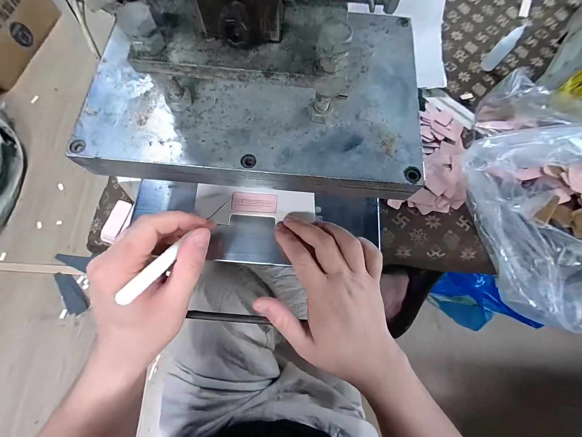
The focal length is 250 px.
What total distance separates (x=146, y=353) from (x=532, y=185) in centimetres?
52.2

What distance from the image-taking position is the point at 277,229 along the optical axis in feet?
0.87

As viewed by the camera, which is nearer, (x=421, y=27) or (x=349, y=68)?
(x=349, y=68)

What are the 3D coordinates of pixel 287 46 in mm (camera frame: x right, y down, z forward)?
(-3, -114, 164)

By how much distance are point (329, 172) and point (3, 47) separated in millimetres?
1864

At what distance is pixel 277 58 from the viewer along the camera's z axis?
0.528 ft

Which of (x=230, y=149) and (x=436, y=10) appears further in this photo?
(x=436, y=10)

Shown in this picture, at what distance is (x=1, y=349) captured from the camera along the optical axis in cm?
99.5

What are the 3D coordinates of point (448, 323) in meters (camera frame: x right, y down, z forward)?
(0.687, 0.458, 1.080)

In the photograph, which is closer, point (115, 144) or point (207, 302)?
point (115, 144)

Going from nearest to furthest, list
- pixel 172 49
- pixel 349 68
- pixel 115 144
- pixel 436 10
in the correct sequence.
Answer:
pixel 172 49, pixel 115 144, pixel 349 68, pixel 436 10

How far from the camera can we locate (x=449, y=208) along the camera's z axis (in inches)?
14.40

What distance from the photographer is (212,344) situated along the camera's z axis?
1.267 ft

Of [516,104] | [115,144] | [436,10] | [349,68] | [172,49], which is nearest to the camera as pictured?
[172,49]

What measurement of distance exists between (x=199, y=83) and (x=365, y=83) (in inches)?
5.68

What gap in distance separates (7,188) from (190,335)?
1.35m

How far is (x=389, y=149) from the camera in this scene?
7.85 inches

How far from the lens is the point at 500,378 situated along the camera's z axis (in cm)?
98.9

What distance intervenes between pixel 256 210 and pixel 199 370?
0.28m

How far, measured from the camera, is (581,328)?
1.251 ft

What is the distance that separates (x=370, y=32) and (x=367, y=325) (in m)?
0.28

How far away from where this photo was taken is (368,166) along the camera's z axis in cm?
19.4

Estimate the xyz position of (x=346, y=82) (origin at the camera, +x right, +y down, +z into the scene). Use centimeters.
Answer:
(4.8, -11.9, 21.6)
